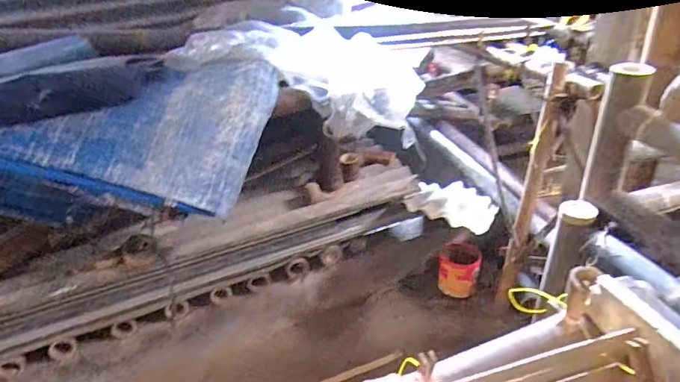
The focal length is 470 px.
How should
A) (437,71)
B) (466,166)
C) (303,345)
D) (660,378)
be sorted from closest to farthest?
(660,378), (303,345), (466,166), (437,71)

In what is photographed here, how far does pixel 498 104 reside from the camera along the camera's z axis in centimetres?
242.9

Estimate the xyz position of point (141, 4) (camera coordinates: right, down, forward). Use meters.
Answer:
(-0.738, -0.697, 1.755)

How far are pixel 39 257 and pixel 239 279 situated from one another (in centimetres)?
56.3

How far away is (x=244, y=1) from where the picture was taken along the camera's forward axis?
1.836 metres

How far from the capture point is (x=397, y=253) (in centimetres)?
173.5

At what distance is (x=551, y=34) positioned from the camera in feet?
5.711

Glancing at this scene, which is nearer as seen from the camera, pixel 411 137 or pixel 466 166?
pixel 411 137

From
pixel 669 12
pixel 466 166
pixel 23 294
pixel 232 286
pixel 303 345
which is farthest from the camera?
pixel 466 166

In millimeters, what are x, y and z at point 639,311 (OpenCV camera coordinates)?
(292, 118, 460)

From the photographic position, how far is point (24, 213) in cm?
123.9

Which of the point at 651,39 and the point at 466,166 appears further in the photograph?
the point at 466,166

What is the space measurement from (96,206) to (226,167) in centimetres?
34.9

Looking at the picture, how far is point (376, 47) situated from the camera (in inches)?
61.02

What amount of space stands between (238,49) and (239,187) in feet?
1.307

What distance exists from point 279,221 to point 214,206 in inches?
10.74

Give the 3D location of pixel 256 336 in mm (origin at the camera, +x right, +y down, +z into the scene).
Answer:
(-286, 499, 1618)

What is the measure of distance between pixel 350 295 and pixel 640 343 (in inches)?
52.87

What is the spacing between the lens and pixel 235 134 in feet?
4.118

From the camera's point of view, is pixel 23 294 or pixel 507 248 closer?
pixel 23 294

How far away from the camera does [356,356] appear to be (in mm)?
1647

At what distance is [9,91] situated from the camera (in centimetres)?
107.1

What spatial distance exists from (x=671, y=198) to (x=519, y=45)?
842 mm
